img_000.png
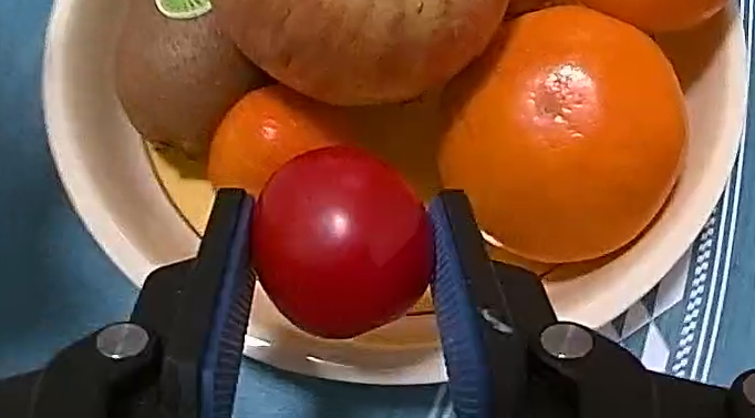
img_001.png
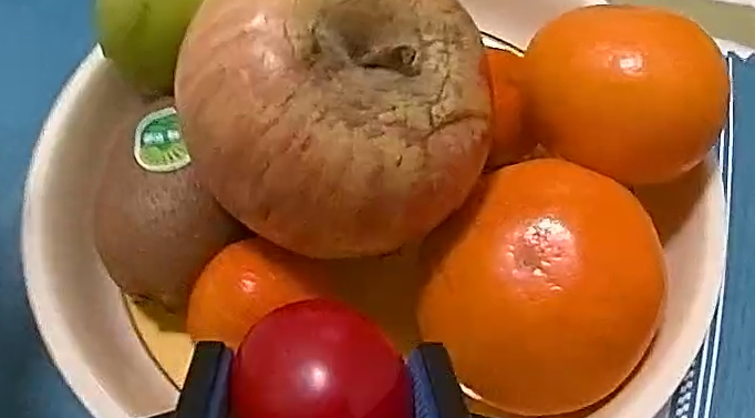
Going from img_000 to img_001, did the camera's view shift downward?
no

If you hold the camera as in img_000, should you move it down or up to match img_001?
up

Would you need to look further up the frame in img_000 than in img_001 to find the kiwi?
yes

